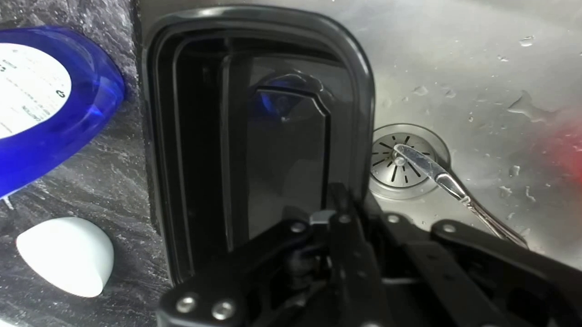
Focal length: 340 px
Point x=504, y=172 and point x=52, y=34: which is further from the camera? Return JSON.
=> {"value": "point x=504, y=172"}
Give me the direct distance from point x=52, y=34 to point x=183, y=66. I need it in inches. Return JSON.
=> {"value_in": 5.9}
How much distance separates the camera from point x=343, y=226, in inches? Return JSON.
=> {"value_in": 4.7}
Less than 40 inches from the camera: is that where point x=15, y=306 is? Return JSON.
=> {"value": true}
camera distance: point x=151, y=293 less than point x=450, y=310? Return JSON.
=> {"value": false}
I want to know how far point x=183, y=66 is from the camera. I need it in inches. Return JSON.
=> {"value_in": 7.8}
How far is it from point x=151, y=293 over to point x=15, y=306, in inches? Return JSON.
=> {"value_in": 7.0}
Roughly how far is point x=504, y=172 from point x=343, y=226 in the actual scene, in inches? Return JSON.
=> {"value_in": 13.8}
